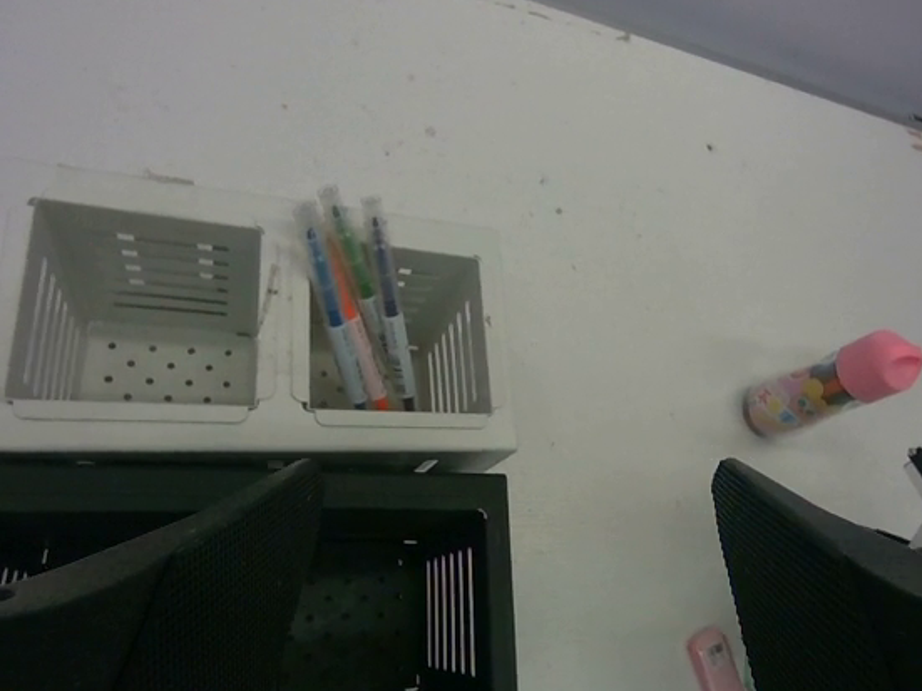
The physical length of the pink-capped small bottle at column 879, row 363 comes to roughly 5.2 inches.
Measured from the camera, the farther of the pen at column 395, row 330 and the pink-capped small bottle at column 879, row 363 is the pink-capped small bottle.
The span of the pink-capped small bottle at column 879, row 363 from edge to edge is 1.4 inches.
